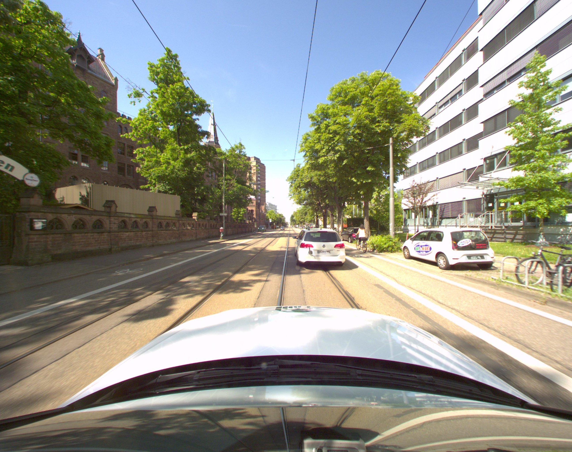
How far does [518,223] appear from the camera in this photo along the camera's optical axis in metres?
15.6

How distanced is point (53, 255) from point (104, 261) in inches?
68.9

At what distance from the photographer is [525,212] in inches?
465

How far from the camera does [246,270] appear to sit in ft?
23.8

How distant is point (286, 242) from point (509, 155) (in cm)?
1547

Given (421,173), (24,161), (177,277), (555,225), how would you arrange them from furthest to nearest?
(421,173)
(555,225)
(24,161)
(177,277)

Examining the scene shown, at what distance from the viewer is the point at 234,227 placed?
121ft

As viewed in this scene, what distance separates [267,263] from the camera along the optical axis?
8.56 meters

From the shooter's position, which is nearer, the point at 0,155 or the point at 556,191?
the point at 0,155

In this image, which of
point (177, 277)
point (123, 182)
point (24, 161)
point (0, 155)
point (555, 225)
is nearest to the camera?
point (177, 277)

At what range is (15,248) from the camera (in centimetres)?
807

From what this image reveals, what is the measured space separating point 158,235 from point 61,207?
670 cm

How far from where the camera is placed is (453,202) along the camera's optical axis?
2394 cm

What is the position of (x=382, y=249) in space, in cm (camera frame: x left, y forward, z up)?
(-573, 1323, -152)

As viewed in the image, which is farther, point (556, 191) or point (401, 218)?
point (401, 218)

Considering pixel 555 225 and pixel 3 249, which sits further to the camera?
pixel 555 225

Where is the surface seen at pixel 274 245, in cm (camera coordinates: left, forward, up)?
(118, 1624, -156)

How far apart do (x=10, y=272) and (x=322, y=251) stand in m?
10.2

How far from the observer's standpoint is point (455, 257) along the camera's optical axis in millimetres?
7781

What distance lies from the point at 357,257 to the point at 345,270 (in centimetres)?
353

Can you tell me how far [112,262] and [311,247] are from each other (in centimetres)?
863

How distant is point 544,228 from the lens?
13.9 metres

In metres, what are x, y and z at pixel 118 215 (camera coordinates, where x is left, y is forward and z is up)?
(9.77, 12.21, 0.52)
